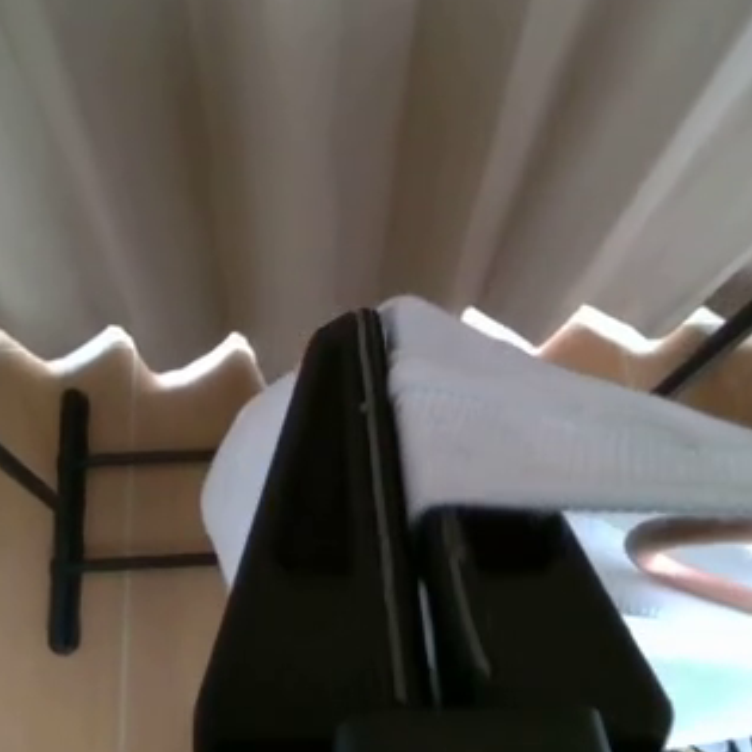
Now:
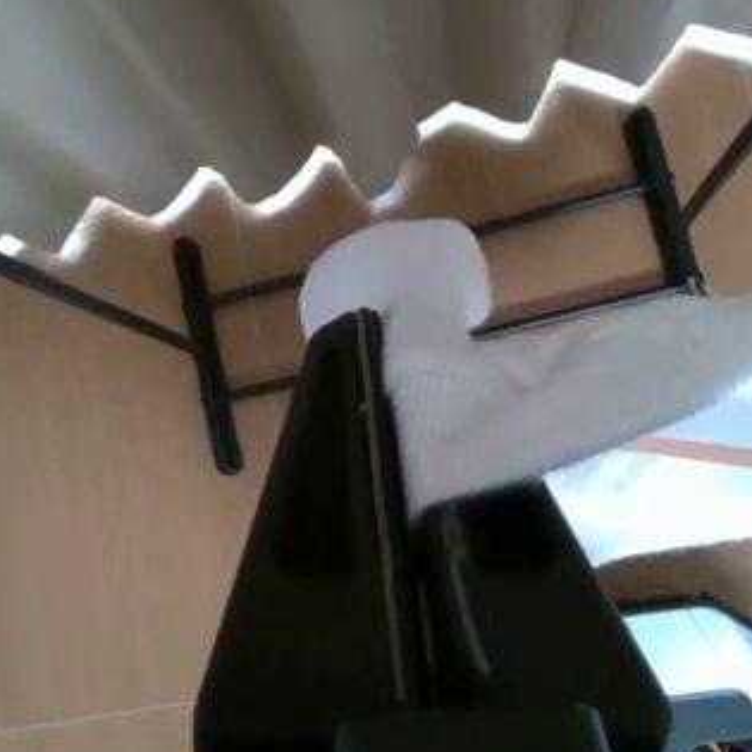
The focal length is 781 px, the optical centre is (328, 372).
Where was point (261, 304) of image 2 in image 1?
[141, 474]
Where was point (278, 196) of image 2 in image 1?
[181, 372]
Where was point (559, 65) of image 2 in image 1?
[469, 312]
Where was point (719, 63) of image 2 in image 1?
[604, 345]
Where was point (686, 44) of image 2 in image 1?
[578, 321]
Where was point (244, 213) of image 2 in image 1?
[144, 381]
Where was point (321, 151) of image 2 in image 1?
[235, 338]
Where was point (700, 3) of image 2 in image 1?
[600, 290]
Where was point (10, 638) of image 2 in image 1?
out of view
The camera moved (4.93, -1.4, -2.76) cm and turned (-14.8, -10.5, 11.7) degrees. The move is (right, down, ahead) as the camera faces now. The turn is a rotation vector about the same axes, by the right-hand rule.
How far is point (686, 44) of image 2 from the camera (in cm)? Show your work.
Same point in image 1: (578, 321)
Lens distortion: small
Without the rotation = (578, 321) rotated by (14.8, 10.5, -11.7) degrees = (729, 23)
Parallax in x = 729 - 686 = 43 px
Pixels from centre = 729 - 328 = 401 px
Depth = (focal length * move right - pixels from centre * move ahead) / parallax = (781 * 4.93 - 401 * (-2.76)) / 43 = (3850.33 - (-1106.76)) / 43 = 4957.09 / 43 = 115.3 cm
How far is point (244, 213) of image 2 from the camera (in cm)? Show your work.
Same point in image 1: (144, 381)
Lens distortion: small
Without the rotation = (144, 381) rotated by (14.8, 10.5, -11.7) degrees = (272, 202)
Parallax in x = 272 - 244 = 28 px
Pixels from centre = 272 - 328 = -56 px
Depth = (focal length * move right - pixels from centre * move ahead) / parallax = (781 * 4.93 - (-56) * (-2.76)) / 28 = (3850.33 - 154.56) / 28 = 3695.77 / 28 = 132.0 cm
